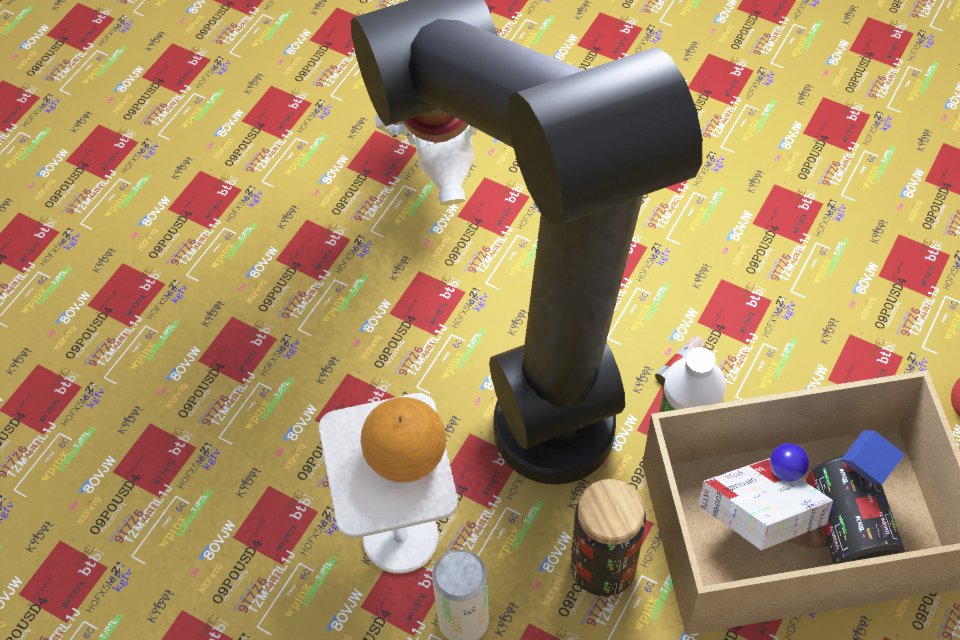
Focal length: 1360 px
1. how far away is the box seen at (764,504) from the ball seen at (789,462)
0.2ft
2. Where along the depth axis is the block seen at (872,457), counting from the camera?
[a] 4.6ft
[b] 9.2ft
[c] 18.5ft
a
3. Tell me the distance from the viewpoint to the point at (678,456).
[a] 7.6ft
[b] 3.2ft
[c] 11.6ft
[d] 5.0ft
d
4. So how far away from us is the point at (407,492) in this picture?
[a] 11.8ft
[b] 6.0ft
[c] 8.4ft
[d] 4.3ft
d
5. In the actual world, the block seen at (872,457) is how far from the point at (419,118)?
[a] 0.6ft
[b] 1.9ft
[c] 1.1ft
b
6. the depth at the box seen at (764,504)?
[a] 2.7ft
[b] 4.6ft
b
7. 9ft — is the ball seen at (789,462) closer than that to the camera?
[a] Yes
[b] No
a
